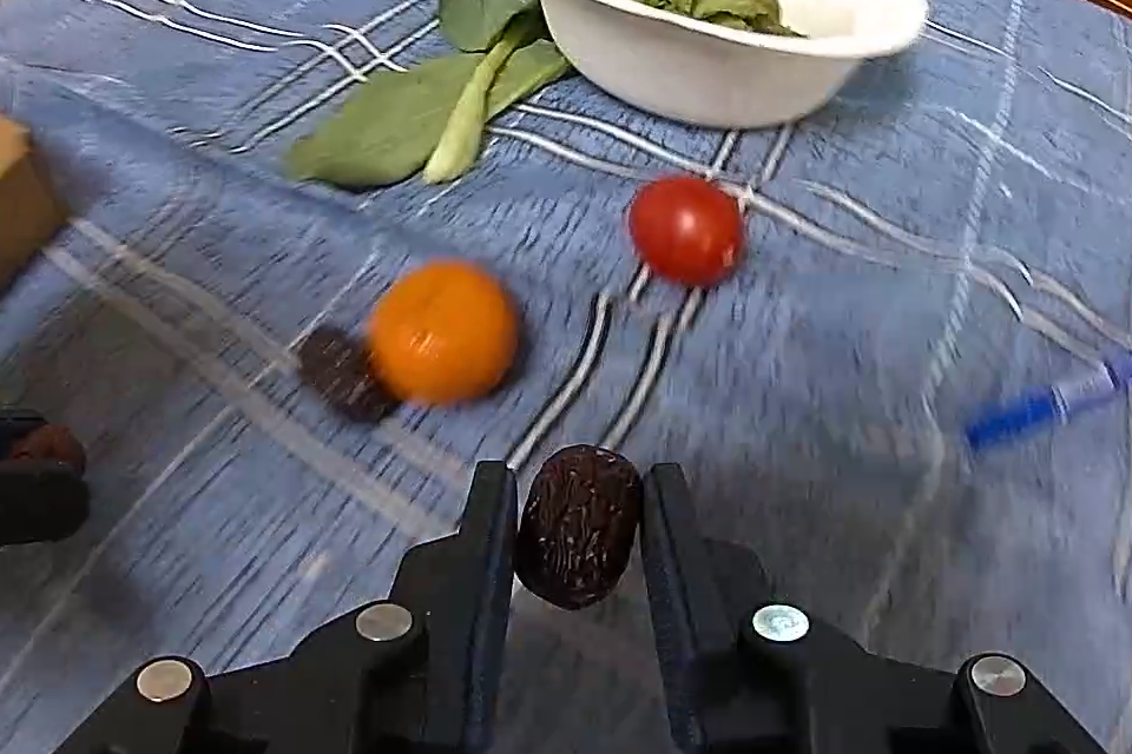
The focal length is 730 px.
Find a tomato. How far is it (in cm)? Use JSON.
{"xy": [688, 229], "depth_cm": 18.4}
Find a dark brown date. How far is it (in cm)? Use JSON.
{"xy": [583, 500], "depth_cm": 11.3}
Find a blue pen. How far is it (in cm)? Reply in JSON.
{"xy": [1126, 372], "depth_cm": 16.7}
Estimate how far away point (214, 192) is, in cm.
22.5
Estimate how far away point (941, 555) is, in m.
0.142
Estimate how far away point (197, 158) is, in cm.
22.6
